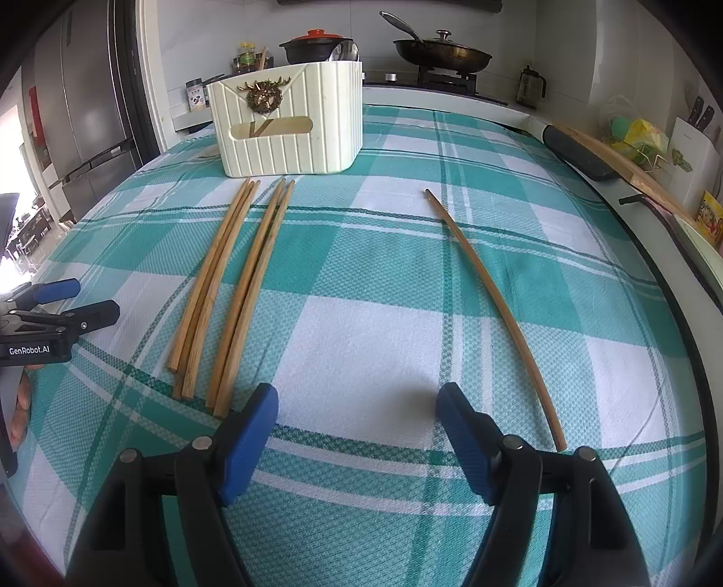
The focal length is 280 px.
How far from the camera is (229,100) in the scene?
20.2 centimetres

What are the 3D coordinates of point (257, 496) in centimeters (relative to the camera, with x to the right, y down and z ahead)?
(-4.1, 7.6, 9.1)

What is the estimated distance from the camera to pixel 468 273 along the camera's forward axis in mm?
170

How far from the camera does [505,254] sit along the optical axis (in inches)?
7.20

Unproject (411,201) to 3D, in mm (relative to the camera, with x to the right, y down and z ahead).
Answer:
(49, -98, 229)

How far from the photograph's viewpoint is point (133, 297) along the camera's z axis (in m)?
0.16

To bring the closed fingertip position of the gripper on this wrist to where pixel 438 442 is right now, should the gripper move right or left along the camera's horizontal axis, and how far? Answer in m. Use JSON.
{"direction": "right", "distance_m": 0.034}

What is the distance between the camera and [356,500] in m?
0.09

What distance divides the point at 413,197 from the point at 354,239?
0.09 m

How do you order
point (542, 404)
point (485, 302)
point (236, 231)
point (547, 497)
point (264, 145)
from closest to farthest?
point (547, 497), point (542, 404), point (485, 302), point (236, 231), point (264, 145)

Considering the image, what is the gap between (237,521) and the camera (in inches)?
3.23

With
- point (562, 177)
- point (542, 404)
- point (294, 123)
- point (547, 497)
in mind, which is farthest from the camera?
point (562, 177)

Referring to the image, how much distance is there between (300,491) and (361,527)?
0.03 meters

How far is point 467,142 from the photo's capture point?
37.0cm

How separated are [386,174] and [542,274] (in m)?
0.19

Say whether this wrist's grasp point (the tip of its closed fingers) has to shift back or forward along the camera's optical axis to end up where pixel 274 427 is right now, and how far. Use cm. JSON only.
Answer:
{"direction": "back", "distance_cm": 1.8}

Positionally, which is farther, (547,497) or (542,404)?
(542,404)

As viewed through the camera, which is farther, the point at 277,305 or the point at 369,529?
the point at 277,305

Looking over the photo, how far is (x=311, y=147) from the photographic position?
24.4 centimetres

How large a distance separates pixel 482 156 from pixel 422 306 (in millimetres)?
316

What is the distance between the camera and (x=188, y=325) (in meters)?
0.14

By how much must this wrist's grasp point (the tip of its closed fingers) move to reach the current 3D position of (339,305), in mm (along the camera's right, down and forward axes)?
(-10, -40, 25)

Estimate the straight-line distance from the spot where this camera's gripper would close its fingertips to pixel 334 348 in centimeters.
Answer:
2.3

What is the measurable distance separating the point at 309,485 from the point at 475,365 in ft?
0.31

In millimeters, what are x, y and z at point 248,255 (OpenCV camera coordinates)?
(-74, -39, 178)

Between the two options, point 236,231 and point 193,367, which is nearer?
point 193,367

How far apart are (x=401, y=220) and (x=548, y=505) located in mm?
212
